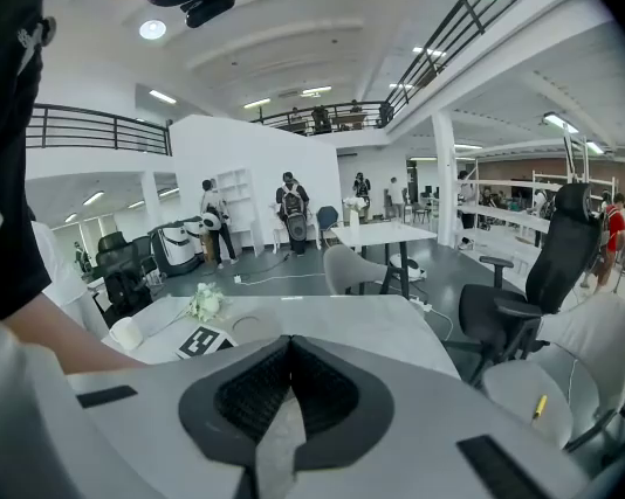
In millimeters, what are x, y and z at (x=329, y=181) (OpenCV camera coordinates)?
(377, -1440, 3633)

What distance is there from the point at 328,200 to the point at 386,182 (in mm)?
3274

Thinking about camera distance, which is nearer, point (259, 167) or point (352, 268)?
point (352, 268)

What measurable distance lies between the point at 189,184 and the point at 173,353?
4480mm

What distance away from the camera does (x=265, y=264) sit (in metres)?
3.134

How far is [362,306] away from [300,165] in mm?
3556

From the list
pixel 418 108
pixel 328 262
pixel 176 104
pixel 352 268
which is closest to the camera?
pixel 328 262

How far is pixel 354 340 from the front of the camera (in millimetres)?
445

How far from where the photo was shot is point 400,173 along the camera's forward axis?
5665 millimetres

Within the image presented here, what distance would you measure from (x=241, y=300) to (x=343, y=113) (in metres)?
6.312

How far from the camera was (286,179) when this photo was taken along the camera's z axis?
3.020m

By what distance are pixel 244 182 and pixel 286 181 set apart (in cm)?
114.9

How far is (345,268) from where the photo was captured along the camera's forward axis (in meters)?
1.038

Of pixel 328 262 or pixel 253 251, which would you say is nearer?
pixel 328 262

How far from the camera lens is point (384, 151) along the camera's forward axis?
544.3 centimetres

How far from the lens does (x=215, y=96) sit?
5.048 meters

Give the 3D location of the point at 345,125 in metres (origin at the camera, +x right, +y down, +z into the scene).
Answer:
(1.133, -3.915, 4.943)

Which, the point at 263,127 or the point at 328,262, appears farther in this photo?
the point at 263,127

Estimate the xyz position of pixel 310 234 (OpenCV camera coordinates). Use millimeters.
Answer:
(-36, -339, 3926)

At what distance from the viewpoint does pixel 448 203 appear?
8.904 feet

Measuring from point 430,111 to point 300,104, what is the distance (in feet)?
19.729

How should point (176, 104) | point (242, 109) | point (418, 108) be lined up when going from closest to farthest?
point (418, 108), point (176, 104), point (242, 109)

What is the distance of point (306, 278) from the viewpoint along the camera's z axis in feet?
8.159
